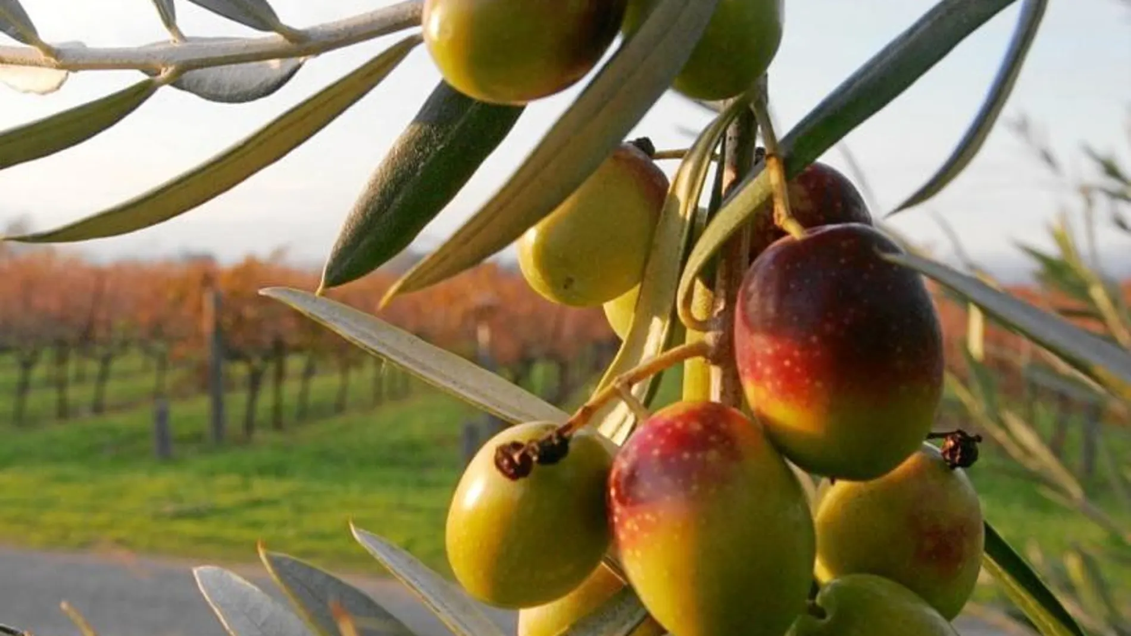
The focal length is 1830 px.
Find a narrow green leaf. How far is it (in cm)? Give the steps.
Location: (664, 275)
Edges: (610, 437), (732, 102)
Size in pixels = sqrt((732 - 610)^2 + (437 - 102)^2) = 357 px
True size ≈ 3.8 cm
Depth = focal length * true size / size in pixels = 1830 * 3.8 / 357 = 19.5 cm
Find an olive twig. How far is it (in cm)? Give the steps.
Location: (732, 262)
Edges: (723, 402), (743, 111)
Size in pixels = sqrt((743 - 723)^2 + (402 - 111)^2) = 292 px
True size ≈ 3.0 cm
Depth = focal length * true size / size in pixels = 1830 * 3.0 / 292 = 18.8 cm
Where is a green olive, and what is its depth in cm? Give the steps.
Location: (531, 521)
Edges: (469, 593), (603, 437)
Size in pixels = sqrt((603 - 469)^2 + (593 - 437)^2) = 206 px
True size ≈ 2.1 cm
Depth = focal length * true size / size in pixels = 1830 * 2.1 / 206 = 18.7 cm
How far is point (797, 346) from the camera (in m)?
0.172
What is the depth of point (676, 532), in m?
0.175
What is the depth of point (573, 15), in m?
0.170
